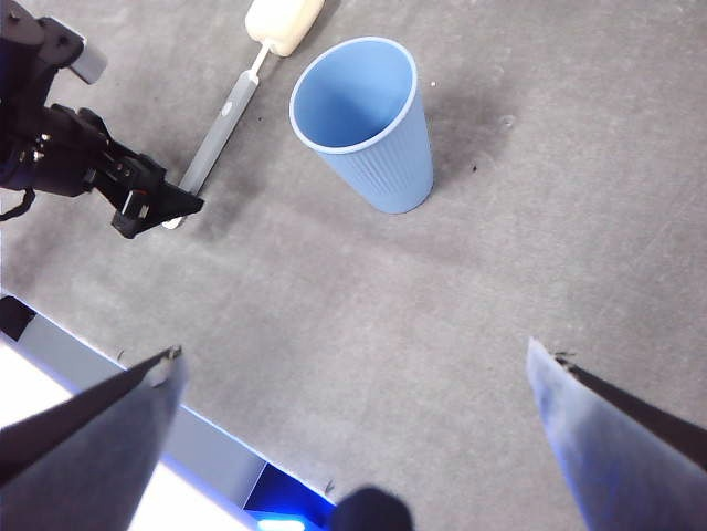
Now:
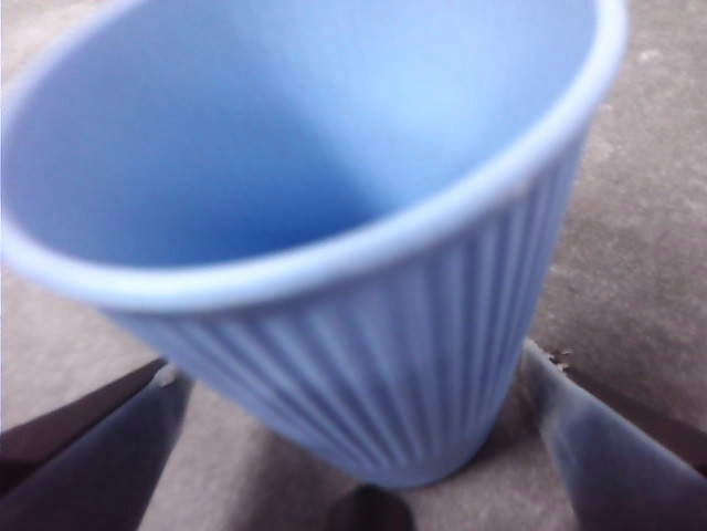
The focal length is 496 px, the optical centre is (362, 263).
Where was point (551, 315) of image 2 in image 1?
[447, 140]
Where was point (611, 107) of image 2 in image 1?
[460, 36]
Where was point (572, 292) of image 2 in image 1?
[453, 129]
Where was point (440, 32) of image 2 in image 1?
[381, 65]
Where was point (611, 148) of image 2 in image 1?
[462, 59]
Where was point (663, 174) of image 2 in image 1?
[483, 66]
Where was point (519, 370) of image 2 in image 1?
[437, 161]
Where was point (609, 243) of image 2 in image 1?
[464, 105]
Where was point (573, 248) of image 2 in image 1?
[451, 110]
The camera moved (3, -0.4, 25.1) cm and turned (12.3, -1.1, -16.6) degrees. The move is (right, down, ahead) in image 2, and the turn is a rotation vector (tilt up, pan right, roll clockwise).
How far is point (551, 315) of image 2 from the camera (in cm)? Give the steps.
In image 1: (447, 140)
Lens distortion: small
With the camera's turn undone = (447, 140) rotated by (-12.3, 1.1, 16.6) degrees = (470, 277)
Shift in x = 470 − 551 = -81 px
Pixels from centre = 470 − 362 = 108 px
Depth = (focal length × move right − pixels from centre × move ahead) / shift = (496 × 3 − 108 × 25.1) / (-81) = (1488 − 2710.8) / (-81) = -1222.8 / (-81) = 15.1 cm
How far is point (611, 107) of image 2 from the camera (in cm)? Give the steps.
In image 1: (460, 36)
Lens distortion: small
With the camera's turn undone = (460, 36) rotated by (-12.3, 1.1, 16.6) degrees = (506, 188)
Shift in x = 506 − 611 = -105 px
Pixels from centre = 506 − 362 = 144 px
Depth = (focal length × move right − pixels from centre × move ahead) / shift = (496 × 3 − 144 × 25.1) / (-105) = (1488 − 3614.4) / (-105) = -2126.4 / (-105) = 20.3 cm
